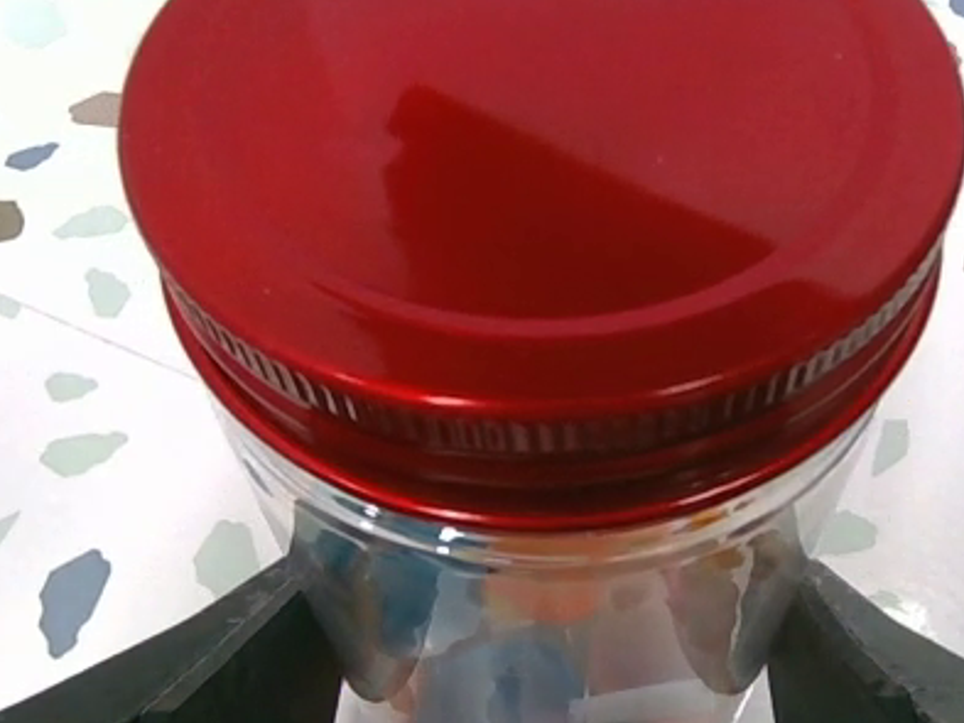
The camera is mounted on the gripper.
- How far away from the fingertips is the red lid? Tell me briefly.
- 9.2 centimetres from the fingertips.
